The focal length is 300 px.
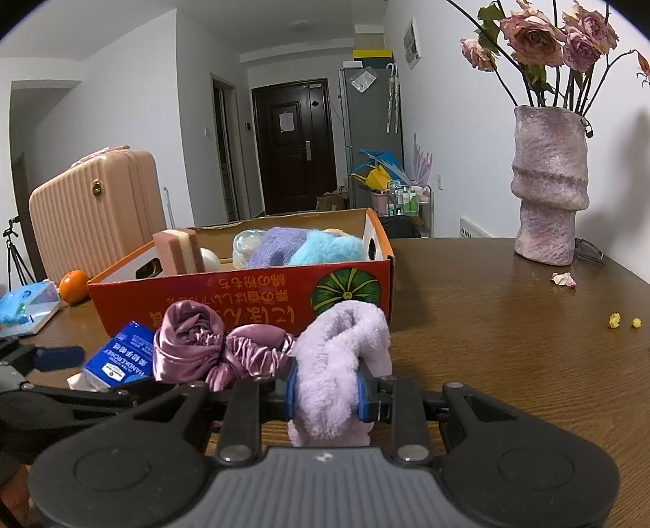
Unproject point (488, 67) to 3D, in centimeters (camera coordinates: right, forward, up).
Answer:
(26.4, 33.5, 36.8)

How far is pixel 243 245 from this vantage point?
0.376m

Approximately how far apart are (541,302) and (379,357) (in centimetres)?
26.0

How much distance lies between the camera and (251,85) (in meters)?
3.734

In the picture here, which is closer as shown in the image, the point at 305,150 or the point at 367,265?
the point at 367,265

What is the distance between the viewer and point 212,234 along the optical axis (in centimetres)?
46.3

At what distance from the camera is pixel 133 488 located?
0.125ft

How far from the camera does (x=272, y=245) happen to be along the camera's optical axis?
30.3 cm

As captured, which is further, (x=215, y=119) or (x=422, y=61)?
(x=215, y=119)

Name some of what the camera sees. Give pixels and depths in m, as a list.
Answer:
- lilac plush cloth [341, 349]: 0.134 m
- tall pink vase [548, 190]: 0.320 m
- red cardboard box [228, 293]: 0.251 m

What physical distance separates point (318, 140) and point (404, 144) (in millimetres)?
2083

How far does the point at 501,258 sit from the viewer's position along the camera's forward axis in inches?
15.98

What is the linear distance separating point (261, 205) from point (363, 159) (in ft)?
7.841

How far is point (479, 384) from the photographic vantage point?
7.63 inches

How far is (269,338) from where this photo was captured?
0.215 meters

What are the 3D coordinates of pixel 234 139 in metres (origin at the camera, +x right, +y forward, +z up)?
(-1.198, 3.460, 2.008)

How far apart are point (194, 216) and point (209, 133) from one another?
102.8 cm

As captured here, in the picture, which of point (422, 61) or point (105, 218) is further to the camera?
point (422, 61)
